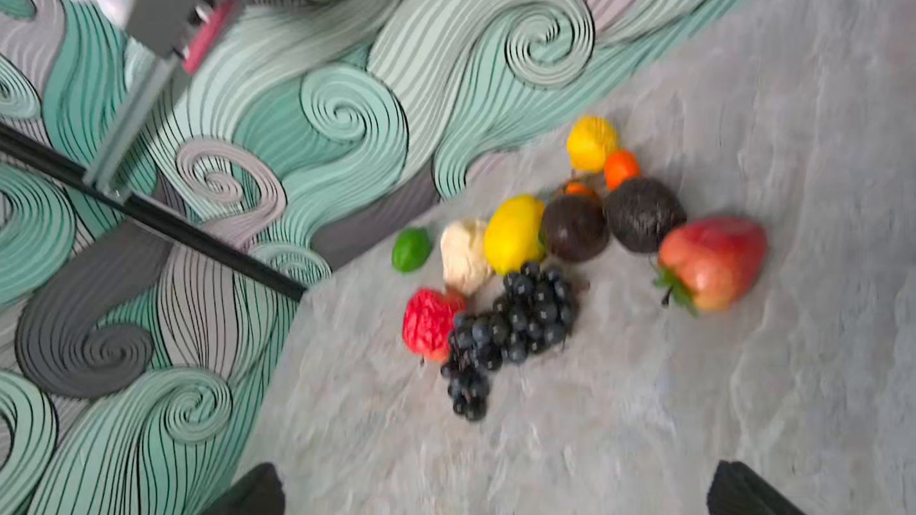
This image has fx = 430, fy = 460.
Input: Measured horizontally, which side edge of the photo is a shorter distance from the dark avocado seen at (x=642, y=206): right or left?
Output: right
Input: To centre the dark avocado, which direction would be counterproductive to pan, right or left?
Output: left
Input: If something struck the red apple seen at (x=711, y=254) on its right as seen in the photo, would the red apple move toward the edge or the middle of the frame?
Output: the middle
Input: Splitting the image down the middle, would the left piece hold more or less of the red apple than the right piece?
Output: less
